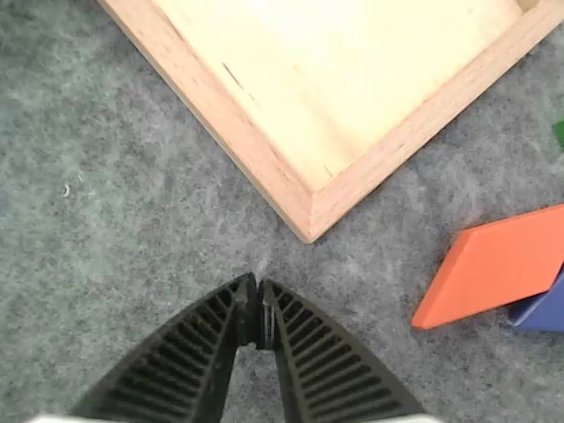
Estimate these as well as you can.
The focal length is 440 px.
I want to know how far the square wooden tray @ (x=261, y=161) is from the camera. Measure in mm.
about 130 millimeters

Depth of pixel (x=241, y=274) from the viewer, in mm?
about 136 millimeters

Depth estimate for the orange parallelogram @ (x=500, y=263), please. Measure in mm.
about 144 millimeters

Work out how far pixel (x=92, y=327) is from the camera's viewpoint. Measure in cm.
about 12.8 centimeters

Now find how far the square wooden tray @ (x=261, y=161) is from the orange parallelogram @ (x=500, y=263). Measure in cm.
about 8.3 centimeters

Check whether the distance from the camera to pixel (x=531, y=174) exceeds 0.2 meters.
nope

